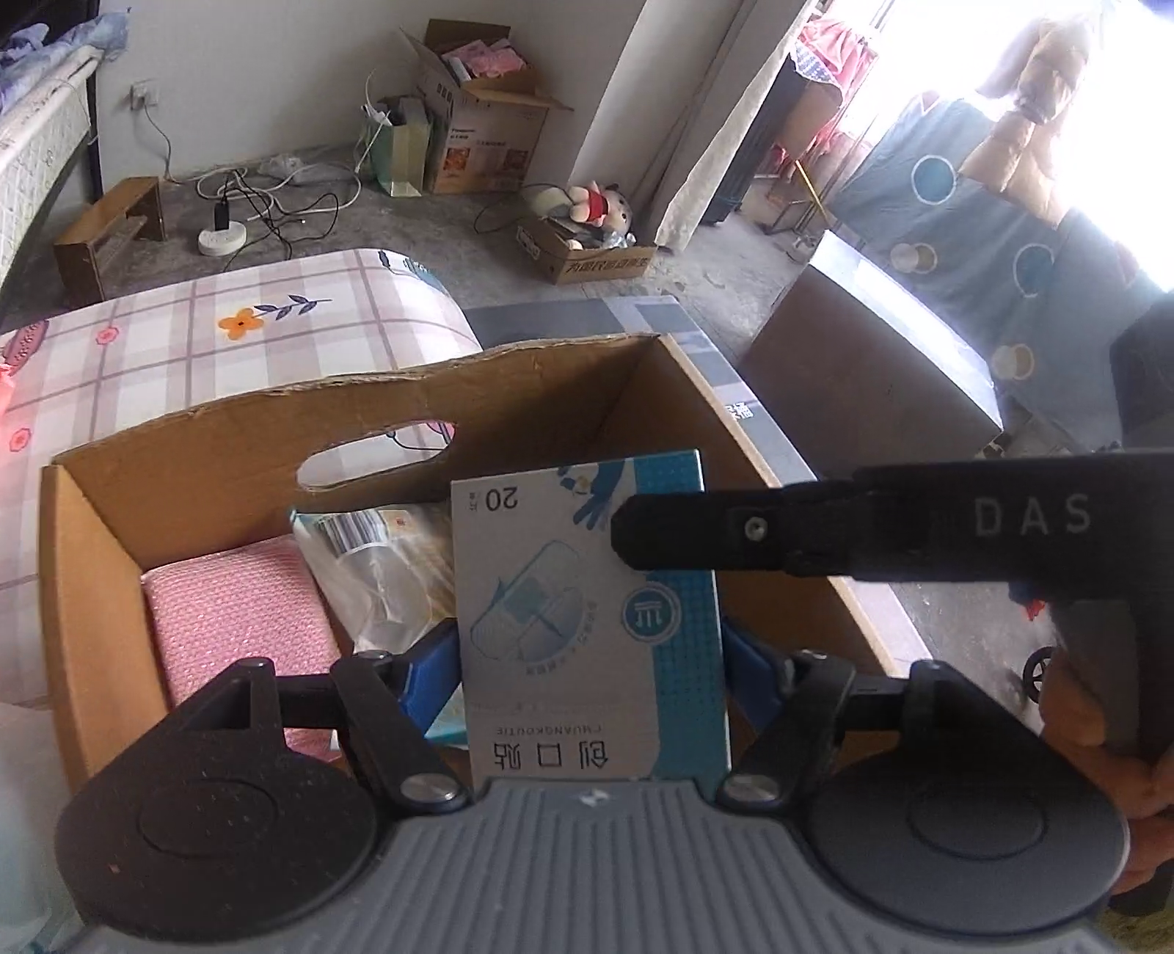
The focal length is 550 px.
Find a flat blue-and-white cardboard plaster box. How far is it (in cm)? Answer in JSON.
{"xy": [588, 632], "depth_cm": 12.3}
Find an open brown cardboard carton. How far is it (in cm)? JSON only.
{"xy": [221, 441], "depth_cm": 17.4}
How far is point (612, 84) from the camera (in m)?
1.076
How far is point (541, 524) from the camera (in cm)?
12.9
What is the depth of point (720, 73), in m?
1.085
